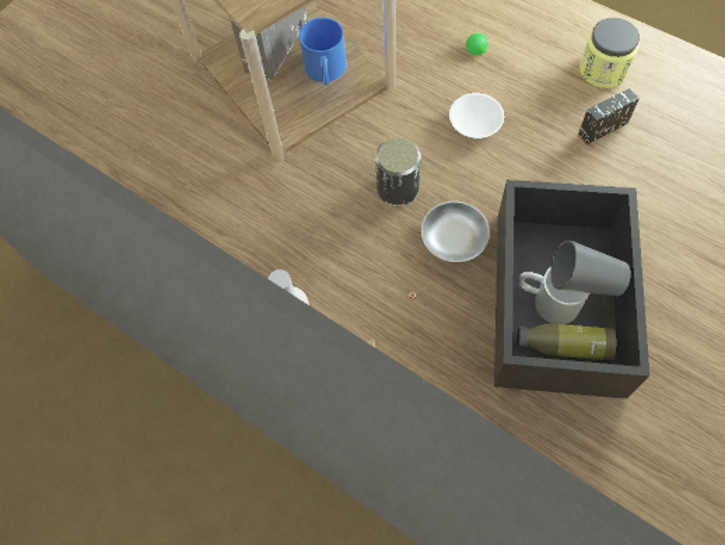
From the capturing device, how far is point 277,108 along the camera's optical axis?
1.417m

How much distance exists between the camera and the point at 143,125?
1.429 meters

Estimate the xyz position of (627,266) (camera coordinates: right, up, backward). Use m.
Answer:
(0.388, 0.009, -1.132)

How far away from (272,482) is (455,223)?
0.870 m

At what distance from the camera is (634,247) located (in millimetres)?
1156

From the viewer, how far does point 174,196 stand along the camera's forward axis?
53.65 inches

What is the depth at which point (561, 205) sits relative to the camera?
4.083 ft

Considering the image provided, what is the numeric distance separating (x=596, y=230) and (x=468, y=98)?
1.092 feet

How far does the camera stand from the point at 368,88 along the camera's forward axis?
1.427 meters

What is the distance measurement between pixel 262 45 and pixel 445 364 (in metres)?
0.644

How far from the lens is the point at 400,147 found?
1256mm

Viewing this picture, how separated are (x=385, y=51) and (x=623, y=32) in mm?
425

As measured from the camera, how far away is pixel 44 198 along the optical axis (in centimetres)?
107.8

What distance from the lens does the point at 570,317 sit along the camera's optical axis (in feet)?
3.967

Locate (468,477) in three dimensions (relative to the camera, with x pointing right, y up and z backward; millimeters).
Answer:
(116, -223, -864)

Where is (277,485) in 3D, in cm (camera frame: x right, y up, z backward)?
(-19.8, -49.6, -184.8)
